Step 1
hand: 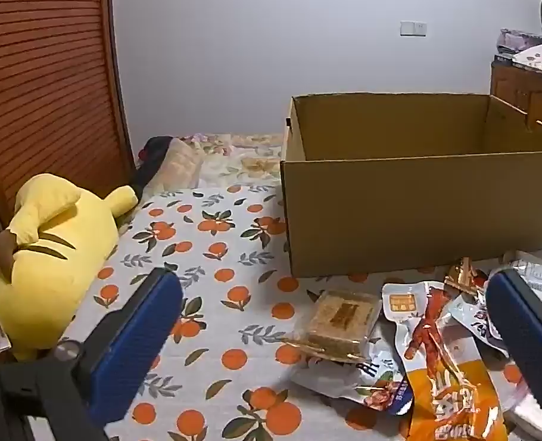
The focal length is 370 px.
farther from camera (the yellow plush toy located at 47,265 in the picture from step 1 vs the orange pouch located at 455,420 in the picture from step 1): The yellow plush toy.
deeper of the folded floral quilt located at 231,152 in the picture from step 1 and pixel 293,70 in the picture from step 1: Pixel 293,70 in the picture from step 1.
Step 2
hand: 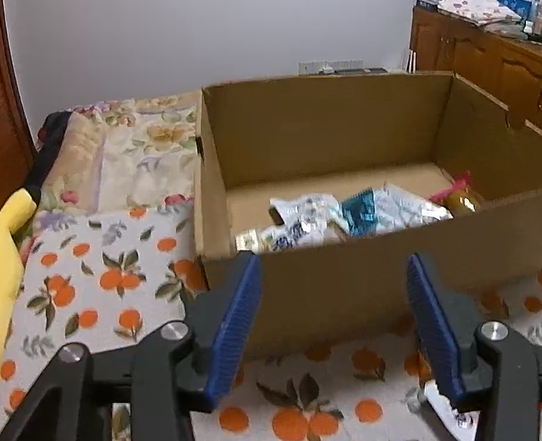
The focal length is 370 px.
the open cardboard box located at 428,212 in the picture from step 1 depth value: 1 ft.
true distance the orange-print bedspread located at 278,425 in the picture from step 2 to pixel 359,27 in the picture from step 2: 7 ft.
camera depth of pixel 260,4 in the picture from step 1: 6 ft.
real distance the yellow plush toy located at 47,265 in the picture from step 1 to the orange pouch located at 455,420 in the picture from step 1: 2 ft.
